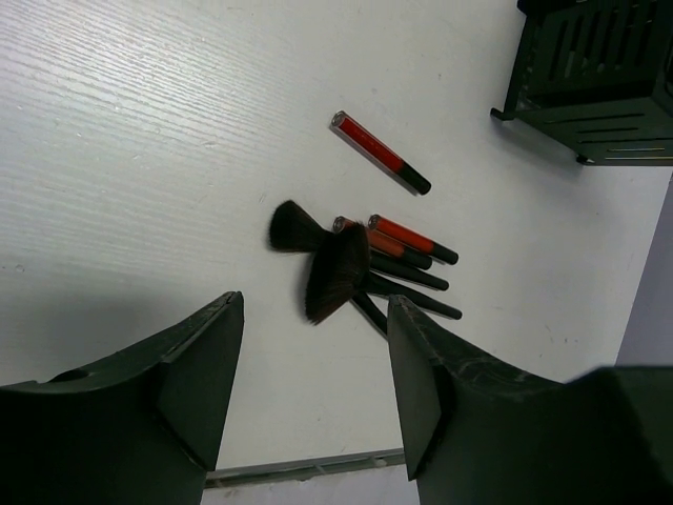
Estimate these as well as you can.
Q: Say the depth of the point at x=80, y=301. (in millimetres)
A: 235 millimetres, roughly.
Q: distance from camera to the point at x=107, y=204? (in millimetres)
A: Somewhere near 233 millimetres.
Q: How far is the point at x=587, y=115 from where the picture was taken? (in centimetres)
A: About 34.4 centimetres.
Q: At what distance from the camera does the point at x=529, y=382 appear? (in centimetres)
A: 7.1 centimetres or so.
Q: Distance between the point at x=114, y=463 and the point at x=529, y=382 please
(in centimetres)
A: Roughly 7.0 centimetres in a straight line.
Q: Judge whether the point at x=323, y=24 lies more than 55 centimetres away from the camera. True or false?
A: false
